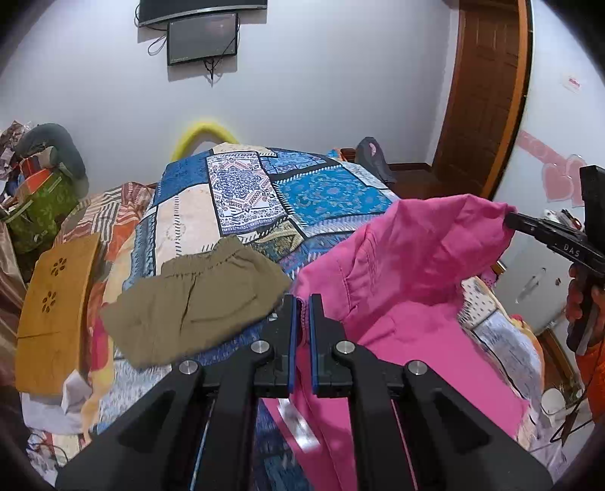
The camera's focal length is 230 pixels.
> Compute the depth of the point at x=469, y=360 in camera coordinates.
Estimated at 24.4 cm.
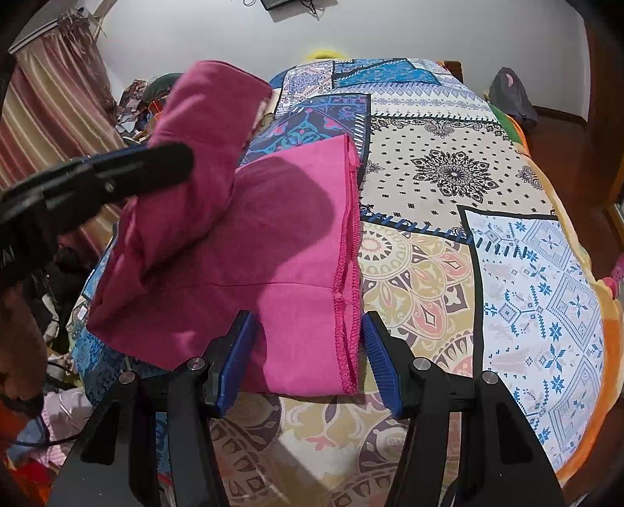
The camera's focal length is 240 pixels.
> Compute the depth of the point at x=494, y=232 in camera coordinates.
Estimated at 17.5 cm.
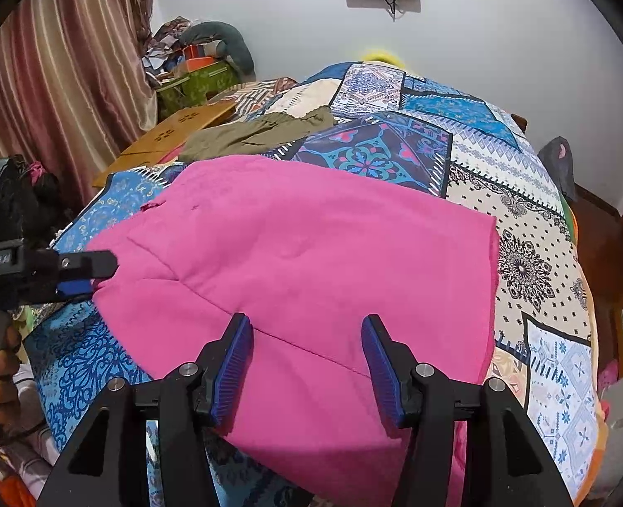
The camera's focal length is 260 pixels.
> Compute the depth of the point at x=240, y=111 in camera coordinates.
Estimated at 87.0 cm.
